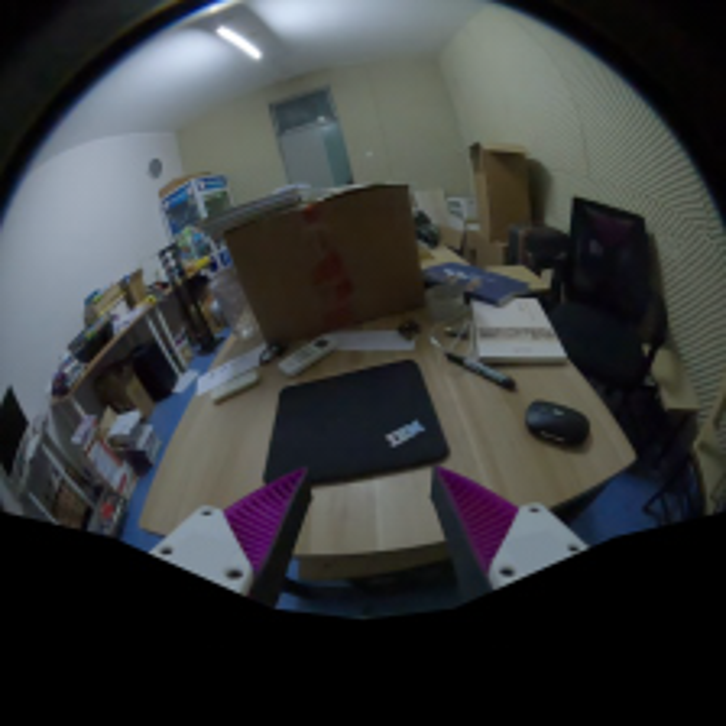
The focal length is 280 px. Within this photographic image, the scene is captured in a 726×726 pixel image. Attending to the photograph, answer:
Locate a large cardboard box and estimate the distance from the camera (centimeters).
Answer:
(322, 260), 57.9 centimeters

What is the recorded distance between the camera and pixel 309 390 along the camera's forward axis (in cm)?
50.5

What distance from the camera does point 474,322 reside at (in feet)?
1.823

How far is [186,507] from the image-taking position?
1.098ft

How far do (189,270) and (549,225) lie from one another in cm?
337.1

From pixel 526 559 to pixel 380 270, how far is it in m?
0.615

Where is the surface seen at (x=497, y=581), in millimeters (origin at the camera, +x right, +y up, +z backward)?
(39, -65, -56)

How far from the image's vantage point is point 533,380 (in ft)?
1.340

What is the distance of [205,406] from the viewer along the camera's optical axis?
54.7 cm

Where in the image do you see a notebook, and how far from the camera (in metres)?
(513, 328), 0.504 metres

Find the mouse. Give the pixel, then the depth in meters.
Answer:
(559, 422), 0.298 meters

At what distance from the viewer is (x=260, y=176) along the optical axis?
3.020m

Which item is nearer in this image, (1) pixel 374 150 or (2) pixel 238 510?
(2) pixel 238 510

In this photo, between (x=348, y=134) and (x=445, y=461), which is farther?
(x=348, y=134)

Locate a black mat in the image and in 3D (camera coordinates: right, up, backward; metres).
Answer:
[351, 419], at (-0.018, -0.088, -0.427)

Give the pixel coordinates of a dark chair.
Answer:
(607, 254)

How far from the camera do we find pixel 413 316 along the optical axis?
66.5 cm

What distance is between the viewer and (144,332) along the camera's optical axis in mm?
2197

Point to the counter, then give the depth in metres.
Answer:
[487, 448], 0.335 metres

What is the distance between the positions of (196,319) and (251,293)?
7.959ft

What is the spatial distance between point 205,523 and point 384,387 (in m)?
0.399

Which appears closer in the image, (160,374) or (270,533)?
(270,533)

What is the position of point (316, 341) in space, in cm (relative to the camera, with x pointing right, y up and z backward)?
(-10.6, 4.5, -62.7)
